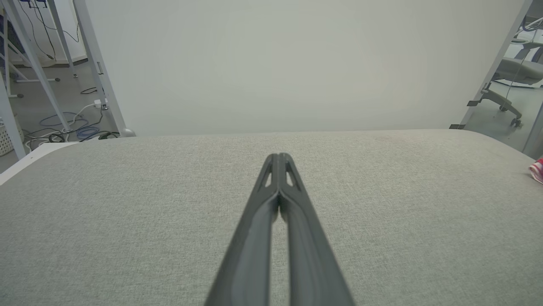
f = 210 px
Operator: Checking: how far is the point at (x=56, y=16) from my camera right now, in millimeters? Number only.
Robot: 1634
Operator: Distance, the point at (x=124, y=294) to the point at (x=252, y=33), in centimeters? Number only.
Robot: 56.9
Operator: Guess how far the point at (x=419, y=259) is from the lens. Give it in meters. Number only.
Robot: 0.220
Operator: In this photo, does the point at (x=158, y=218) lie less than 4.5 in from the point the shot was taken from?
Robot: nope
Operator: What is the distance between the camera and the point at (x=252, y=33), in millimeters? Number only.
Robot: 543
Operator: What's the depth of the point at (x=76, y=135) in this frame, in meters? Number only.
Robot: 1.092
